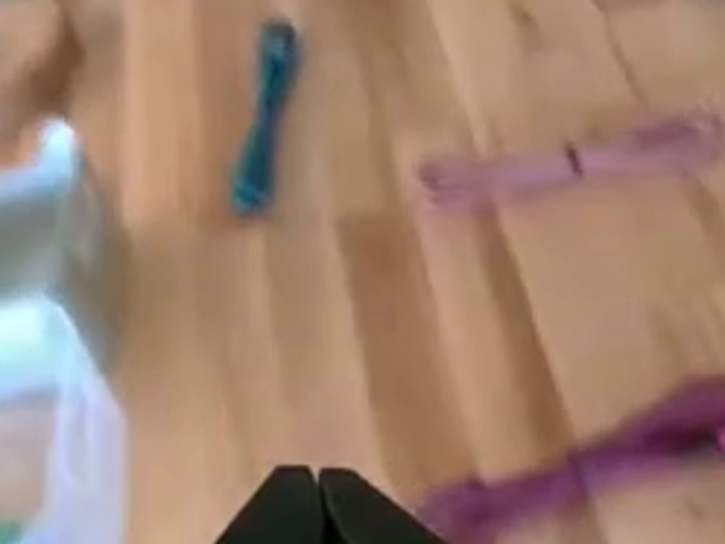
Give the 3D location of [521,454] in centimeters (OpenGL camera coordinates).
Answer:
(7.1, -8.4, -43.8)

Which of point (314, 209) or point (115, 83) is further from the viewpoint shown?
point (115, 83)

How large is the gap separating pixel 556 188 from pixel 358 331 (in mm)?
133

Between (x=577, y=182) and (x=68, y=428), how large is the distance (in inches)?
11.68

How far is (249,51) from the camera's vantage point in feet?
2.27

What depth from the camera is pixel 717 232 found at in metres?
0.49

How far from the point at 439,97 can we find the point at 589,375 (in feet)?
0.73

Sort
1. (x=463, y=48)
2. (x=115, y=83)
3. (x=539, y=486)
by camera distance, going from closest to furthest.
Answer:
(x=539, y=486), (x=463, y=48), (x=115, y=83)

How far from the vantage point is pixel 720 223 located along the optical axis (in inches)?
19.41

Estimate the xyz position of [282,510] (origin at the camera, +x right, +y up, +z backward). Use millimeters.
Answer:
(-8, -23, -91)

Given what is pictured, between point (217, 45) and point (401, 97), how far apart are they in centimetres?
17.0

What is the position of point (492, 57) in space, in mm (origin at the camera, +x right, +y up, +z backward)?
(77, 131, -616)

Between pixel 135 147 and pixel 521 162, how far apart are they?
0.27m

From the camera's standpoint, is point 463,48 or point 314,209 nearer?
point 314,209

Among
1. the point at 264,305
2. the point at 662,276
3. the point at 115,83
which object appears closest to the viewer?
the point at 662,276

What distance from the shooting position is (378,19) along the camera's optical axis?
2.213ft

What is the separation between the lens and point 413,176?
569mm

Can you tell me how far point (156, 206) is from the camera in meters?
0.61

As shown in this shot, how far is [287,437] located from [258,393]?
34 millimetres

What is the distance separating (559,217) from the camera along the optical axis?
1.711ft

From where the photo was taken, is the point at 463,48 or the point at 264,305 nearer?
the point at 264,305

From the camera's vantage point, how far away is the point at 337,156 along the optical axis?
0.60m

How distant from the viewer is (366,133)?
0.60m
